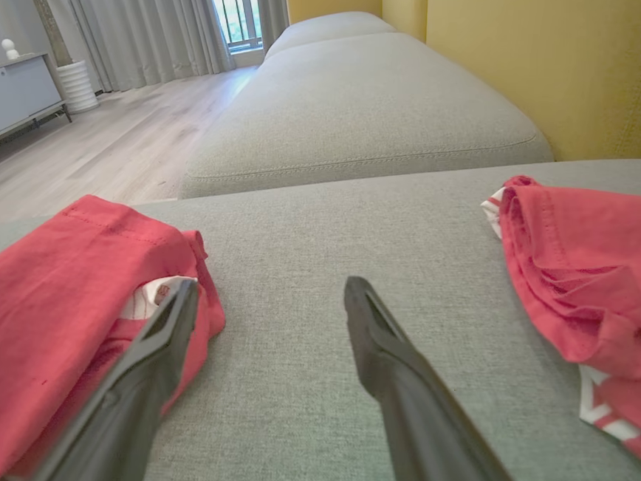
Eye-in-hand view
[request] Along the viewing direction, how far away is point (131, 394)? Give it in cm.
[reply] Its depth is about 6.6 cm.
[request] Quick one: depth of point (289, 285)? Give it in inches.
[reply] Close to 9.2 in.
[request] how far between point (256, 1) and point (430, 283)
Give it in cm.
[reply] ~371.0 cm
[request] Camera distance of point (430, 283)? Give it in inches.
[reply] Roughly 9.1 in from the viewpoint.
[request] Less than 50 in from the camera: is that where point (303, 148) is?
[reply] Yes
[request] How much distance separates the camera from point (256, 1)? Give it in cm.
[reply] The depth is 321.4 cm.
